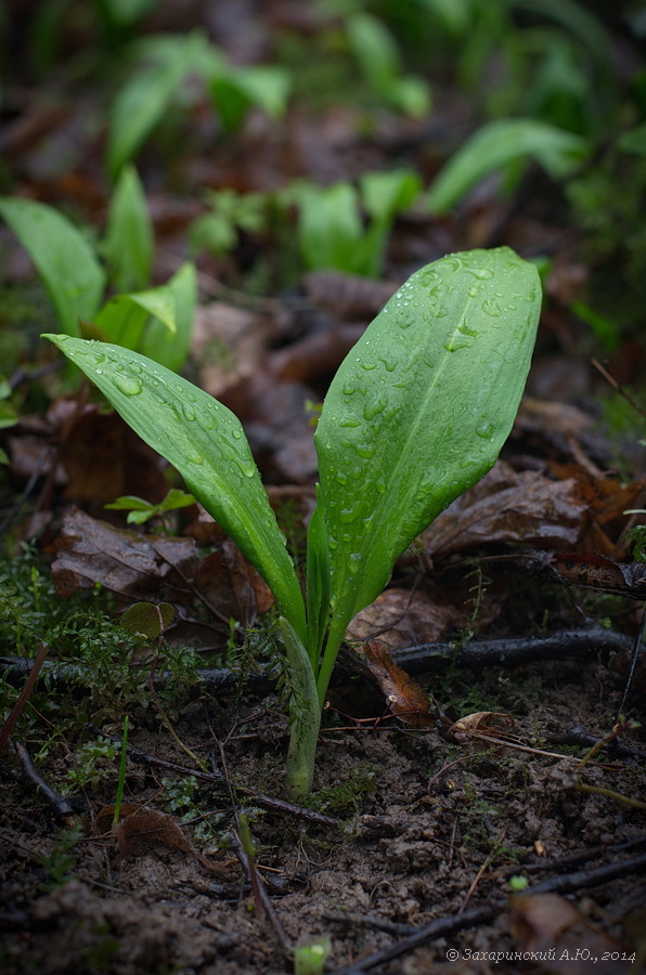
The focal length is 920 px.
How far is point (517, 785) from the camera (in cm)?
24.9
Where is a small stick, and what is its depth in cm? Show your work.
Pixel: (219, 778)
Endpoints: (91, 726), (338, 826)
Size in the image = √((338 - 91)² + (826 - 726)²) = 266 px
True size ≈ 7.1 cm
Distance from the camera = focal length × true size / size in the image = 920 × 7.1 / 266 = 24.6 cm
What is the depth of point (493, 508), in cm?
30.5
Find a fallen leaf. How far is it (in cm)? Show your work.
Pixel: (156, 570)
Endpoints: (54, 546), (271, 596)
Size in the image = √((271 - 54)² + (596 - 546)²) = 223 px
True size ≈ 7.1 cm
Distance from the camera = focal length × true size / size in the image = 920 × 7.1 / 223 = 29.3 cm
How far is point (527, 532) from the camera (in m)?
0.295
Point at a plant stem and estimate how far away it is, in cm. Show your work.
Pixel: (300, 716)
Endpoints: (283, 616), (305, 794)
Size in the image = √((305 - 283)² + (794 - 616)²) = 179 px
True size ≈ 4.7 cm
Distance from the camera = focal length × true size / size in the image = 920 × 4.7 / 179 = 24.2 cm
